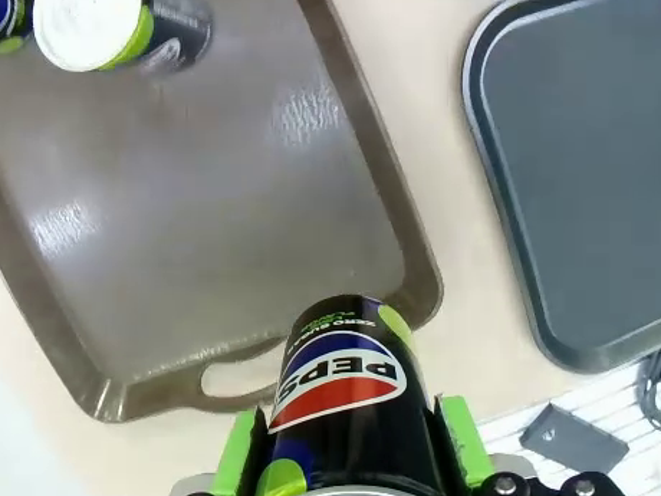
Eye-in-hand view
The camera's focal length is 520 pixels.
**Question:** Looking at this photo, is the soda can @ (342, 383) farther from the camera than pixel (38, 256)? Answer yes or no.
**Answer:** no

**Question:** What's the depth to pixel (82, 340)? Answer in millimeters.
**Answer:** It's about 368 mm away.

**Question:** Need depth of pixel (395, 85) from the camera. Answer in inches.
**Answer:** I'd say 11.9 in.

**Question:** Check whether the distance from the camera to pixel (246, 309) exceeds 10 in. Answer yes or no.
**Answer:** yes

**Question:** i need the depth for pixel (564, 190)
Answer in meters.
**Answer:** Its depth is about 0.316 m.

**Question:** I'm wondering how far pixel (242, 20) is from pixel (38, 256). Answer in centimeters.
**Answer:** About 22.5 cm, straight-line.

